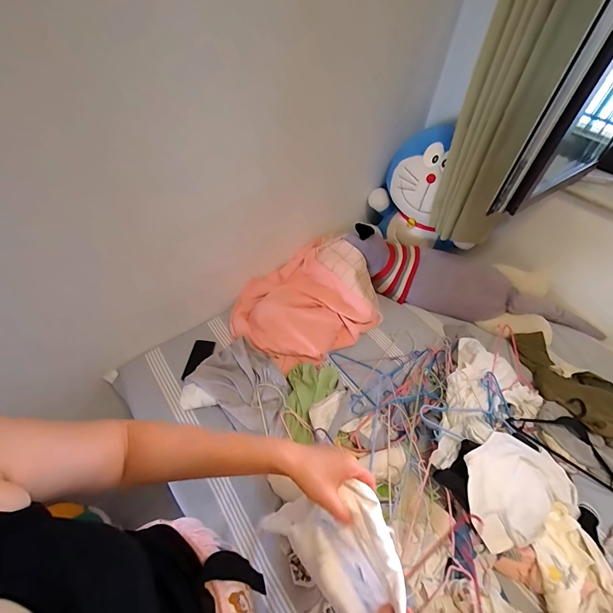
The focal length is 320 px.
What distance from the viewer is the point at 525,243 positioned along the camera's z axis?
1.147 m

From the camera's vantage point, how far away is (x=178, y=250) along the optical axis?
2.712 ft

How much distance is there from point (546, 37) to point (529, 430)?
104.9 centimetres

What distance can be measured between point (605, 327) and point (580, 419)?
45.9cm

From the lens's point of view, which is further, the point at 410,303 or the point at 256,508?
the point at 410,303

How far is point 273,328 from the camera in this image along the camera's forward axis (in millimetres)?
1107

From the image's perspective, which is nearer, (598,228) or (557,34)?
(557,34)

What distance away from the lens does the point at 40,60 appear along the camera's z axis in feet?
0.815

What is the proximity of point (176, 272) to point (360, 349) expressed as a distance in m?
0.722

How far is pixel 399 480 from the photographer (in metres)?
0.829

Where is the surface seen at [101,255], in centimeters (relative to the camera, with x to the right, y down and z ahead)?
(-46.7, -11.6, 72.4)

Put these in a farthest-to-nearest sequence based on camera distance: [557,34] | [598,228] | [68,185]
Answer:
[598,228]
[557,34]
[68,185]

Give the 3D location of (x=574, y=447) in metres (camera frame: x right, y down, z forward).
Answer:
(0.775, 0.409, 0.921)

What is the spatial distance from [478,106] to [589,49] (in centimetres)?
34.2

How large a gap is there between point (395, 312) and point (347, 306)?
24.0cm

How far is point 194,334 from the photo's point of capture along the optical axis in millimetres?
1194

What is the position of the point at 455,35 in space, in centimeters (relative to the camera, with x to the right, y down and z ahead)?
(53.1, -96.6, 113.2)

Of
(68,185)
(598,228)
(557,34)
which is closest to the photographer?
(68,185)

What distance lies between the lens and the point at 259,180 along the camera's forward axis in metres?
0.679

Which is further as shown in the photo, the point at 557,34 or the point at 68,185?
the point at 557,34

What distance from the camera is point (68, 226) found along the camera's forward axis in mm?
613

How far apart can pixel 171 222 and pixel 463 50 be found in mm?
1247

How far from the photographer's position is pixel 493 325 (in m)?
1.192
